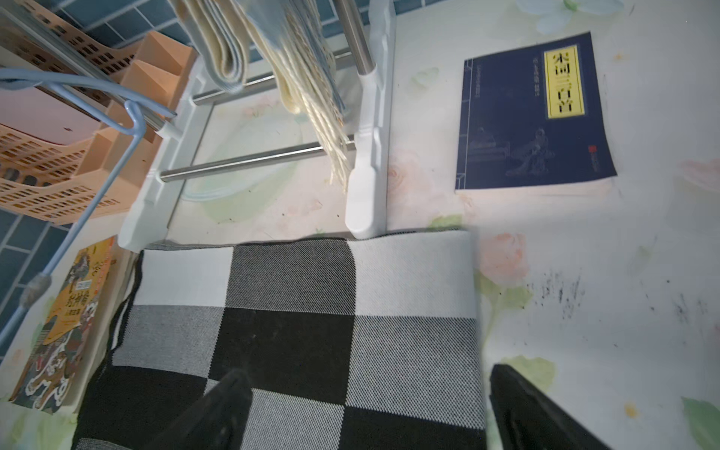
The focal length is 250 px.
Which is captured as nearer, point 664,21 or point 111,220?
point 664,21

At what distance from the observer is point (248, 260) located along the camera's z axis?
326mm

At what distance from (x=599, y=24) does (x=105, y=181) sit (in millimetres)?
694

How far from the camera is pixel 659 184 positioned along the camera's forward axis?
0.722ft

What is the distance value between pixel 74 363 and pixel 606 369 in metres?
0.60

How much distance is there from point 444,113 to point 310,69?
188 mm

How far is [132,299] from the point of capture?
1.171ft

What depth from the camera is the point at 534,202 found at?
24.8 centimetres

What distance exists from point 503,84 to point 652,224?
0.20 metres

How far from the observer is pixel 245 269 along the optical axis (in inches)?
12.72

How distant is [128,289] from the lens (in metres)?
0.38

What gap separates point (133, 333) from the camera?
34.2 cm

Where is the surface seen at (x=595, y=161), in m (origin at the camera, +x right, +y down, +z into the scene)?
(0.217, -0.063, 0.235)

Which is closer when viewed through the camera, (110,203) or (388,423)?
(388,423)

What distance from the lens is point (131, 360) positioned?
1.071 feet

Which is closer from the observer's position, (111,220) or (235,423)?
(235,423)

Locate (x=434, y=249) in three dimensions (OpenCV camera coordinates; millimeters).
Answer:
(71, 16, 255)

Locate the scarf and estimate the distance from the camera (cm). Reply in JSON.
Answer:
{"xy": [311, 311], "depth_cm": 27.7}
